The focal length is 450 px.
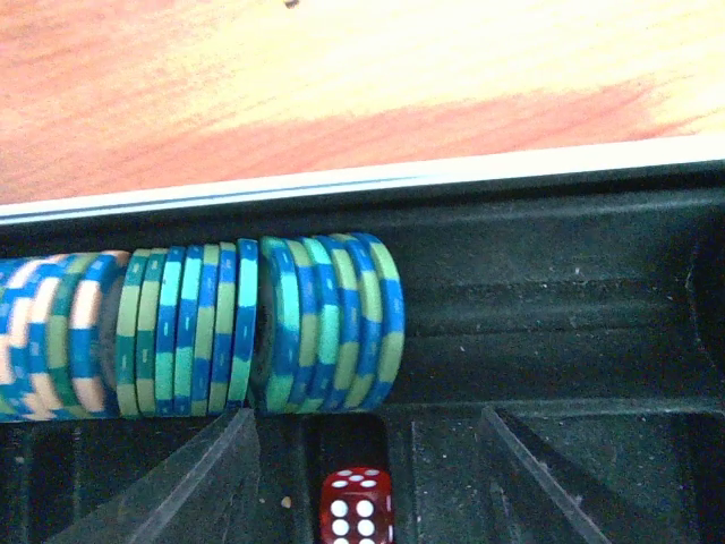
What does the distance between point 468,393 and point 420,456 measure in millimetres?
19

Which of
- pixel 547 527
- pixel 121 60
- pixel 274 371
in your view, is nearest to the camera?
pixel 547 527

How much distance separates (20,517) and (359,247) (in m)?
0.108

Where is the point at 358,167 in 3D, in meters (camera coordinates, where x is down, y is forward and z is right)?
(-0.030, 0.126, 0.000)

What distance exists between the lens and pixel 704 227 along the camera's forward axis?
3.57 inches

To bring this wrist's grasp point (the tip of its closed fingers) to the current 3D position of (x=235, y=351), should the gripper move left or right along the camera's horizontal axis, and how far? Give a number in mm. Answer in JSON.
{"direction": "left", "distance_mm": 26}

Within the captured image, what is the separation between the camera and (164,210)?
98 millimetres

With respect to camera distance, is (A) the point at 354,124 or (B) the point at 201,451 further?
(A) the point at 354,124

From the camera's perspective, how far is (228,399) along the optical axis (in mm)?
88

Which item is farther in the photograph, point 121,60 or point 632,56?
point 121,60

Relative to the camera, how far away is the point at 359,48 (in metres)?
0.129

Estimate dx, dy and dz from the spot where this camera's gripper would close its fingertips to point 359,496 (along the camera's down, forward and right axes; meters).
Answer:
(0.017, 0.007, -0.001)

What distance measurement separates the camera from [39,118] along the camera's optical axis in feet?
0.465

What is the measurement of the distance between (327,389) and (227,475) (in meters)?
0.025

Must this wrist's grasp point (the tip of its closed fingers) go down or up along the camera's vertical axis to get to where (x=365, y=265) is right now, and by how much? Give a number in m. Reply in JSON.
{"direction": "up", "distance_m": 0.036}

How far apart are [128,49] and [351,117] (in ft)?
0.251

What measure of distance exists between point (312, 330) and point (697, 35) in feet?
0.417

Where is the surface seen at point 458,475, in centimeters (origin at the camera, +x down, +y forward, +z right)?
(4.8, 10.4, 2.4)

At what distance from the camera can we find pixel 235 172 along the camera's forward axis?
0.431ft

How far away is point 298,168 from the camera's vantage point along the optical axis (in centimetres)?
12.9

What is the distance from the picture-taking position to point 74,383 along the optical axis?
0.090 metres

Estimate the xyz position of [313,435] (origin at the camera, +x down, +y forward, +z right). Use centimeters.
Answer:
(3.8, 10.3, -1.1)

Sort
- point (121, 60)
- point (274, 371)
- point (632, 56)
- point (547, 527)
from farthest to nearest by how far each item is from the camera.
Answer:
point (121, 60) → point (632, 56) → point (274, 371) → point (547, 527)

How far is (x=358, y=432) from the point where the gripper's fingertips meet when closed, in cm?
1.0

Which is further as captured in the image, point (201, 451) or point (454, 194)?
point (454, 194)

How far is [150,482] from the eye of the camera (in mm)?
62

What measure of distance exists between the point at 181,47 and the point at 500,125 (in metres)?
0.100
